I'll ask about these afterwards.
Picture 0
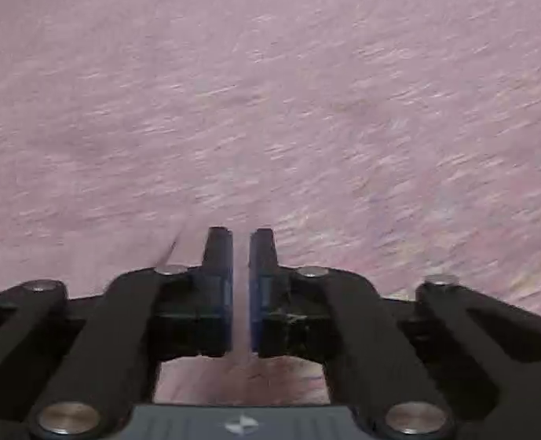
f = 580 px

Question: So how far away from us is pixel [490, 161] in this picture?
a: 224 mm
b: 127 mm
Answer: a

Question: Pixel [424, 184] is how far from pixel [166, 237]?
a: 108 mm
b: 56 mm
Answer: a

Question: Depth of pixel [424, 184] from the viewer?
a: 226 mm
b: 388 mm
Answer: a

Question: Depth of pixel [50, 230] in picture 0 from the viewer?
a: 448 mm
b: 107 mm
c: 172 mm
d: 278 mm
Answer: d

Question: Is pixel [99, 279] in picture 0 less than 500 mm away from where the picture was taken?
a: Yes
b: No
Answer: a

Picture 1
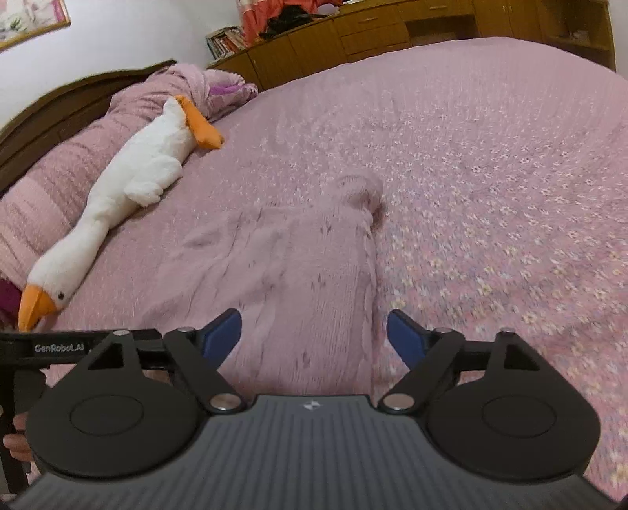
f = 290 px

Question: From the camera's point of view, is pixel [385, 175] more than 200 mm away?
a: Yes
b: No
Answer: a

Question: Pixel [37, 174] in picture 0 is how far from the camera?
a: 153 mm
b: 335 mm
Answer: b

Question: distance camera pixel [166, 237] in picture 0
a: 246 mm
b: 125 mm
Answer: a

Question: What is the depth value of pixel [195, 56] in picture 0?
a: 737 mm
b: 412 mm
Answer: b

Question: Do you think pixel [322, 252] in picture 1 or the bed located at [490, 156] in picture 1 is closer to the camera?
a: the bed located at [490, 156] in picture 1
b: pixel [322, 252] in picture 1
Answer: b

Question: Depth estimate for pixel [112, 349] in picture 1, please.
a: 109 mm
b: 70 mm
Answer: b

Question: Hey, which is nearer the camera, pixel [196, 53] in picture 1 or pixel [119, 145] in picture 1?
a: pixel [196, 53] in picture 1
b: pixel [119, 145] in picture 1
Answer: b

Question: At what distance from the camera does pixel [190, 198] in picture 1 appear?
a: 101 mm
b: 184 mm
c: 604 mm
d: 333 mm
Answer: c

